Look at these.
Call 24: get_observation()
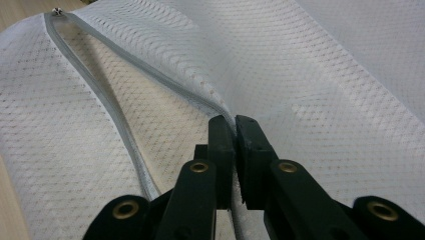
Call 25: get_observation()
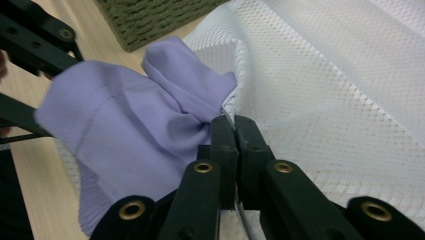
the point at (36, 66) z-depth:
0.120 meters.
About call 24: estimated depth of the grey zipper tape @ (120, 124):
0.178 meters.
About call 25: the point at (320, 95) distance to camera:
0.233 meters.
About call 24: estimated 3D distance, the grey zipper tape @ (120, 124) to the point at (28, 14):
0.176 meters.
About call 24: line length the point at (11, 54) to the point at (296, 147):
0.249 meters.
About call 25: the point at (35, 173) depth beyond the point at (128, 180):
0.138 meters.
